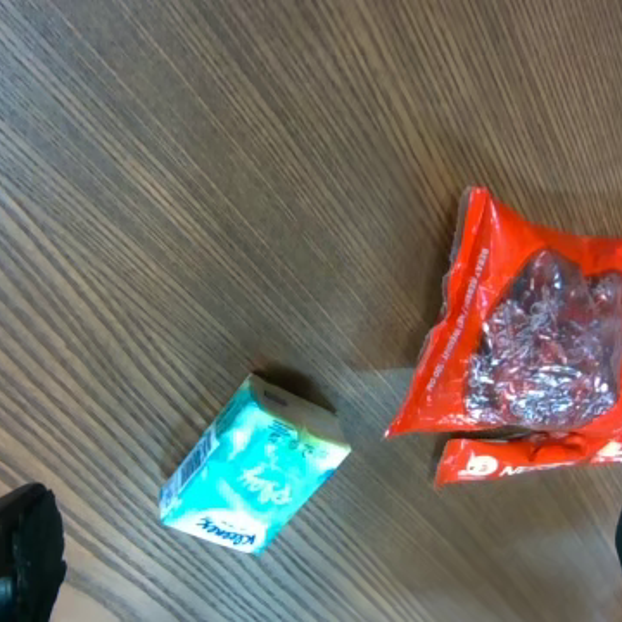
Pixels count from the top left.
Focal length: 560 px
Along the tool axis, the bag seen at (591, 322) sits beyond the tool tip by 133 millimeters.
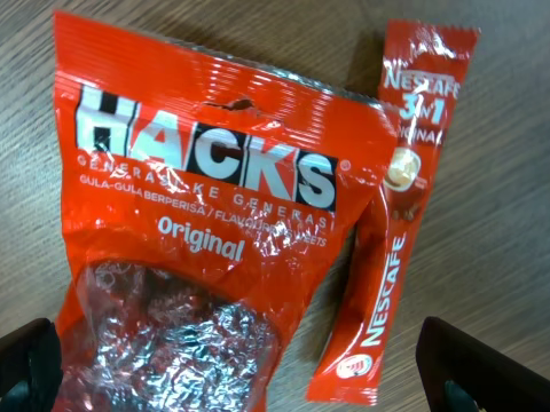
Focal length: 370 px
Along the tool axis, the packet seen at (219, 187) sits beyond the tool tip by 37 millimeters.
